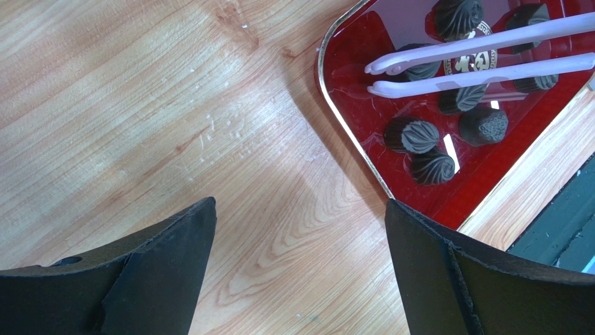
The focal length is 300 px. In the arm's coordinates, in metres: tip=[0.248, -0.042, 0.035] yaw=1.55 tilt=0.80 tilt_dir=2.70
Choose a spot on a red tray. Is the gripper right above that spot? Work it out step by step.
Red tray: pixel (383, 24)
Spot straight below the gripper: (280, 194)
Gap right in the image ≈ 0.065 m
Gap up in the image ≈ 0.101 m
Image right, in the arm's axes = (cos(yaw), sin(yaw)) = (cos(1.55), sin(1.55)) = (0.021, 1.000)
Image up, in the arm's axes = (-sin(yaw), cos(yaw)) = (-1.000, 0.021)
Move = gap right × image right + gap up × image up = 0.065 × (0.021, 1.000) + 0.101 × (-1.000, 0.021) = (-0.100, 0.067) m
New position = tip + move = (0.248, -0.042) + (-0.100, 0.067) = (0.148, 0.025) m
Length of the move = √((-0.100)² + 0.067²) = 0.120 m
Lined up (within 0.02 m)? 0.120 ≥ 0.02, so no
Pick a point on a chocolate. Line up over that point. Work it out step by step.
Chocolate: pixel (412, 135)
Spot straight below the gripper: (280, 194)
Gap right in the image ≈ 0.080 m
Gap up in the image ≈ 0.035 m
Image right, in the arm's axes = (cos(yaw), sin(yaw)) = (cos(1.55), sin(1.55)) = (0.021, 1.000)
Image up, in the arm's axes = (-sin(yaw), cos(yaw)) = (-1.000, 0.021)
Move = gap right × image right + gap up × image up = 0.080 × (0.021, 1.000) + 0.035 × (-1.000, 0.021) = (-0.033, 0.081) m
New position = tip + move = (0.248, -0.042) + (-0.033, 0.081) = (0.215, 0.039) m
Length of the move = √((-0.033)² + 0.081²) = 0.087 m
Already lined up (within 0.02 m)? 0.087 ≥ 0.02, so no
